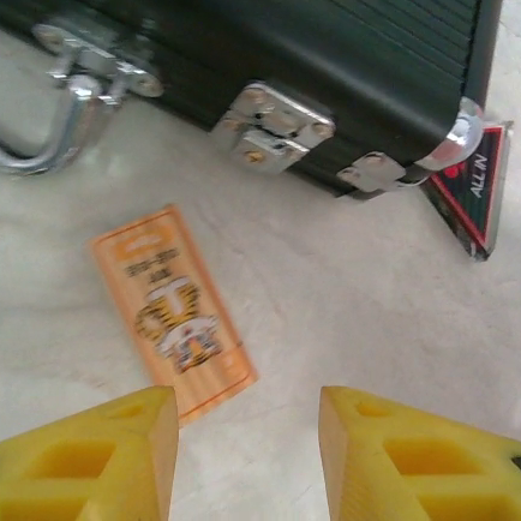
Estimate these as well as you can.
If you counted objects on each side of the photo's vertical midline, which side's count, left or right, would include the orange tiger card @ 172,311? left
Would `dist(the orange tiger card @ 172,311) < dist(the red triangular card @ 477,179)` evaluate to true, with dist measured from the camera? yes
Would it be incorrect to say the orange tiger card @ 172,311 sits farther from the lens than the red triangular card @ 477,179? yes
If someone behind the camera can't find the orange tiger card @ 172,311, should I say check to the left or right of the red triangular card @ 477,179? left
